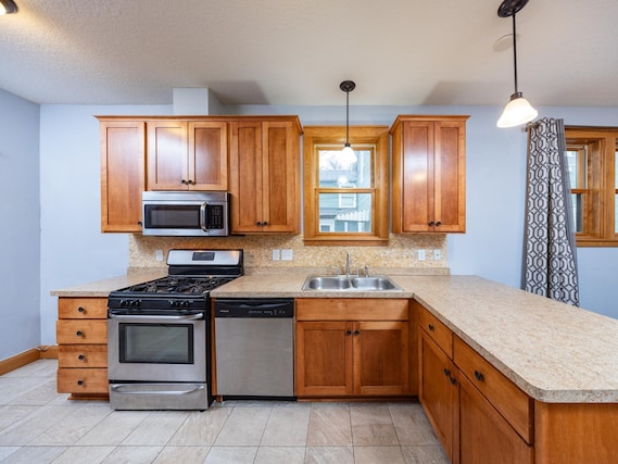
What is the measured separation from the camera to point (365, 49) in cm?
195

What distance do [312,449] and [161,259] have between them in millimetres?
2239

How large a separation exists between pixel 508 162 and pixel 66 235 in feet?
15.3

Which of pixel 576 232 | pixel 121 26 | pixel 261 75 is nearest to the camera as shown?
pixel 121 26

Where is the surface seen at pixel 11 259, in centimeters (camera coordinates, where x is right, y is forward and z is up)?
(-288, 285, -27)

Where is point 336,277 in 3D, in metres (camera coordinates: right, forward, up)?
(0.27, 2.69, -0.45)

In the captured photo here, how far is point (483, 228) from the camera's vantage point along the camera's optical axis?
2744 mm

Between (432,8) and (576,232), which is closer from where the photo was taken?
(432,8)

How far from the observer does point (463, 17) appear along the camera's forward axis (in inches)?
64.4

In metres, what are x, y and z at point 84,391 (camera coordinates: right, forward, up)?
(-1.73, 2.23, -1.23)

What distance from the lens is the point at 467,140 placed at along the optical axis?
2.74m

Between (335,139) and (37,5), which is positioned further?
(335,139)

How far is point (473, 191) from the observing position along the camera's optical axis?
9.02ft

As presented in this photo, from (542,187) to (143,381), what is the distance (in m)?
3.80

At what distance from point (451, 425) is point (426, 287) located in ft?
3.15

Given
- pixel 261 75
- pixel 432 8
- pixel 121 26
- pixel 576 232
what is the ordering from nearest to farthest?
pixel 432 8 → pixel 121 26 → pixel 261 75 → pixel 576 232

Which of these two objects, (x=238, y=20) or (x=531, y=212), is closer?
(x=238, y=20)

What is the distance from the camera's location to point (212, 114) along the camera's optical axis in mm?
2620

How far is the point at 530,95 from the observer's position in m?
2.50

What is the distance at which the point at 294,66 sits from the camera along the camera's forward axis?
7.17 feet

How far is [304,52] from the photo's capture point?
2009mm

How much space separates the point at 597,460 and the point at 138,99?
3.88 meters

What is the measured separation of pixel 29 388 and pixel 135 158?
7.08 feet
